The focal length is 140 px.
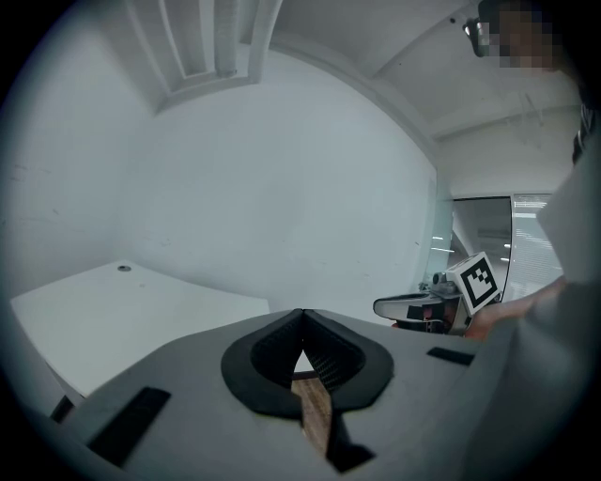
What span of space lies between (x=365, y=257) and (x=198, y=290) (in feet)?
3.444

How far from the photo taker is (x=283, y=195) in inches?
29.59

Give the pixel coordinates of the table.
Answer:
(123, 310)

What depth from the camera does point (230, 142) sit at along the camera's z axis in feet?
2.041

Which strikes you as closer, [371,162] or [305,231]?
[305,231]

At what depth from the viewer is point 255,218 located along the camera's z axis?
0.712 meters

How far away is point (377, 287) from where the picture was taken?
1.072 m

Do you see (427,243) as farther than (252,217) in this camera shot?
Yes

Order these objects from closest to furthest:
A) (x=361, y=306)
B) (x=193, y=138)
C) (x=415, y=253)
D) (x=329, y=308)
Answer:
(x=193, y=138), (x=329, y=308), (x=361, y=306), (x=415, y=253)

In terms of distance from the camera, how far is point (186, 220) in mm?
588

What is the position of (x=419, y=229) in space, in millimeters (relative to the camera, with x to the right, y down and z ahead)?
(1268, -119, 1261)

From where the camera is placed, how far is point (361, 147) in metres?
0.915

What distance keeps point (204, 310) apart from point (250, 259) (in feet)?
1.107

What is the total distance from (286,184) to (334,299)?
801 mm

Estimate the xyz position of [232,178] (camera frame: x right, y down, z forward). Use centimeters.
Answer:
(-35.1, -31.7, 65.1)

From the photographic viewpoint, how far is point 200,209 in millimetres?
609

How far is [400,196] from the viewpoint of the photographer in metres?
1.108

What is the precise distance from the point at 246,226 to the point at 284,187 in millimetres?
295
